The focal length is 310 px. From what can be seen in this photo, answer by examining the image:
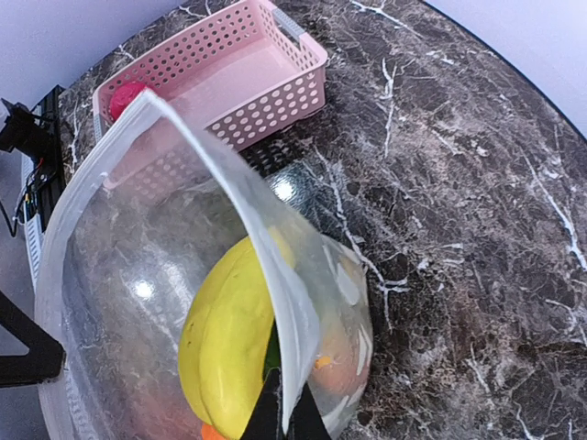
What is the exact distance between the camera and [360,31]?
0.428 m

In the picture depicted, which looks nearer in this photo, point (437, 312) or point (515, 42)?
point (437, 312)

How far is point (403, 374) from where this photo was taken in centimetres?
27.3

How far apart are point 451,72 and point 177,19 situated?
1.785ft

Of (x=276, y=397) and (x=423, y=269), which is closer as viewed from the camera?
(x=276, y=397)

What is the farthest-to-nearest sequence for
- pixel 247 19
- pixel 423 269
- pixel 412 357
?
pixel 247 19
pixel 423 269
pixel 412 357

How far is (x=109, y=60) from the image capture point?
55.6 cm

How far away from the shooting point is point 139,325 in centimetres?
34.5

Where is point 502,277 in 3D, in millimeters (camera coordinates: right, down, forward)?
(234, 61, 280)

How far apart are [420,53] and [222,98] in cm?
30.3

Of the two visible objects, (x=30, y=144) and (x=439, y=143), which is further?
(x=30, y=144)

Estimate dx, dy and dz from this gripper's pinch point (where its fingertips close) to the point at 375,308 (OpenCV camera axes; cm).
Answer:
(9.1, 3.7, 20.7)

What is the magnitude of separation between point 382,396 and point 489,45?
21.42 inches

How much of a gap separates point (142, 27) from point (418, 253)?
2.369 ft

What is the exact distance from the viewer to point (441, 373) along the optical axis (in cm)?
26.5

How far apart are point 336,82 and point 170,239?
0.995 feet

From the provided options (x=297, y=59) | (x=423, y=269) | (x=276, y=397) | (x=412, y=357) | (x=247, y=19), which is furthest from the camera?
(x=247, y=19)

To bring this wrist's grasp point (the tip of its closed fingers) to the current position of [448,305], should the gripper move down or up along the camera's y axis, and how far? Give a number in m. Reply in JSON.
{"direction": "down", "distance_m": 0.035}

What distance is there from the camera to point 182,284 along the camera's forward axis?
13.91 inches

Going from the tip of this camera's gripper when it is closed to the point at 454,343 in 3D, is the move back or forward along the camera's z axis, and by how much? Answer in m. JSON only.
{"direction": "forward", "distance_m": 0.178}

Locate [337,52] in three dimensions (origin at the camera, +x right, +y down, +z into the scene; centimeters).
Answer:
(7.8, -25.1, 42.0)

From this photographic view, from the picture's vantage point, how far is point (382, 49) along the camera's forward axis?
1.335 ft

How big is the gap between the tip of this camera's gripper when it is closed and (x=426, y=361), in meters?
0.245

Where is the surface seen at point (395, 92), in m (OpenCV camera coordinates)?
(0.148, -0.171, 0.378)

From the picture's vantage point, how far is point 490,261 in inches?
11.35

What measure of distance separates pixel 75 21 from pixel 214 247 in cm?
61.6

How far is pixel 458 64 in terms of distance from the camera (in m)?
0.374
